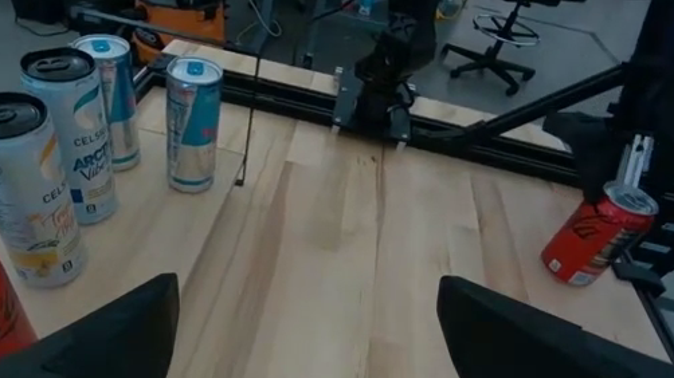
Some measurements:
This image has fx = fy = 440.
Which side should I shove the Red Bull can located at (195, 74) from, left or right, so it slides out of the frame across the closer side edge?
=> Right.
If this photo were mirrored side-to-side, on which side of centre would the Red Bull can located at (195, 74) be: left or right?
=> Right.
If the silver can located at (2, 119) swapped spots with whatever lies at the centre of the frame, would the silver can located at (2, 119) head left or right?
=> Right.
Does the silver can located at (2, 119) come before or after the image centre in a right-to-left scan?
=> After.
